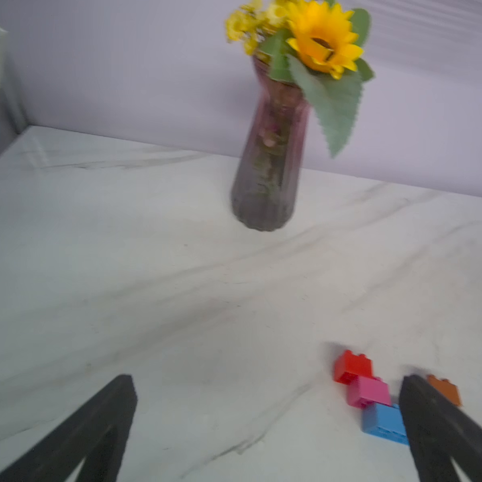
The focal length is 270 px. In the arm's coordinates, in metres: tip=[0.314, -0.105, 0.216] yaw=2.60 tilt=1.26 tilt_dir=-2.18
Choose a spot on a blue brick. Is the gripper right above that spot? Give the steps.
Blue brick: pixel (380, 420)
Spot straight below the gripper: (224, 471)
Offset right in the picture ≈ 0.145 m
Offset up in the picture ≈ 0.036 m
Picture right, in the arm's axes = (cos(yaw), sin(yaw)) = (cos(2.60), sin(2.60)) = (-0.857, 0.516)
Picture up, in the arm's axes = (-sin(yaw), cos(yaw)) = (-0.516, -0.857)
Move = offset right × picture right + offset up × picture up = 0.145 × (-0.857, 0.516) + 0.036 × (-0.516, -0.857) = (-0.143, 0.044) m
New position = tip + move = (0.314, -0.105) + (-0.143, 0.044) = (0.171, -0.061) m
Length of the move = √((-0.143)² + 0.044²) = 0.150 m
Lined up (within 0.02 m)? 0.150 ≥ 0.02, so no
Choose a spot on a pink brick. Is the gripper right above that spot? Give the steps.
Pink brick: pixel (367, 390)
Spot straight below the gripper: (224, 471)
Offset right in the picture ≈ 0.137 m
Offset up in the picture ≈ 0.061 m
Picture right, in the arm's axes = (cos(yaw), sin(yaw)) = (cos(2.60), sin(2.60)) = (-0.857, 0.516)
Picture up, in the arm's axes = (-sin(yaw), cos(yaw)) = (-0.516, -0.857)
Move = offset right × picture right + offset up × picture up = 0.137 × (-0.857, 0.516) + 0.061 × (-0.516, -0.857) = (-0.149, 0.018) m
New position = tip + move = (0.314, -0.105) + (-0.149, 0.018) = (0.165, -0.087) m
Length of the move = √((-0.149)² + 0.018²) = 0.150 m
Lined up (within 0.02 m)? 0.150 ≥ 0.02, so no
